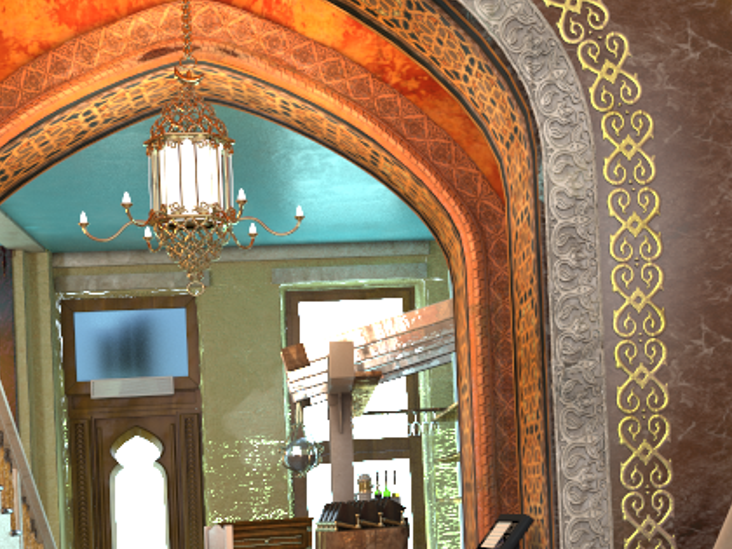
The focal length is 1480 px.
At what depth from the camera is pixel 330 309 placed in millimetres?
17787

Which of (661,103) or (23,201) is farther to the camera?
(23,201)

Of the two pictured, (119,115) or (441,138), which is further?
(119,115)

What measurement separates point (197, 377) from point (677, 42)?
1150 centimetres

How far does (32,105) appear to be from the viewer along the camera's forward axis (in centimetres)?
988

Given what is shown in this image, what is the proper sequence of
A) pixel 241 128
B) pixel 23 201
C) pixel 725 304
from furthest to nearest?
pixel 23 201 → pixel 241 128 → pixel 725 304

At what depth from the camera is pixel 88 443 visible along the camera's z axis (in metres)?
17.5

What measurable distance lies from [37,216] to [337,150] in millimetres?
5373

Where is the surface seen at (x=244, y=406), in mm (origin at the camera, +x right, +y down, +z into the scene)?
(-1365, 1551, 17472)

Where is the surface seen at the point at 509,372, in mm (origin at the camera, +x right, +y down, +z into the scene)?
(952, 643, 9785)

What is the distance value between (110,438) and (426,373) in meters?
3.69

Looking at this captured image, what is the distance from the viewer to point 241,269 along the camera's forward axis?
17709 millimetres

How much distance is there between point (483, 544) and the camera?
23.7 feet

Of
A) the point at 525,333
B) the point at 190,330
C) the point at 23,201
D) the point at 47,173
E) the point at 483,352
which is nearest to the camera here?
the point at 525,333

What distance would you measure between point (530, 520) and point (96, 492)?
11276mm

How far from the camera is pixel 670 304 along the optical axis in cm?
665

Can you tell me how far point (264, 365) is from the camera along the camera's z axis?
17.6m

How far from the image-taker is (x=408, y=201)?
431 inches

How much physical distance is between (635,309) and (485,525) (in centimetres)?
330

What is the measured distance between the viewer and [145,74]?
1015 cm

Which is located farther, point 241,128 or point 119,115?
point 241,128

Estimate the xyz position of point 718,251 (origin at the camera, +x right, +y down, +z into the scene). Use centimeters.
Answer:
(160, -11, 670)

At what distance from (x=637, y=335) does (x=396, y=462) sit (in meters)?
11.1
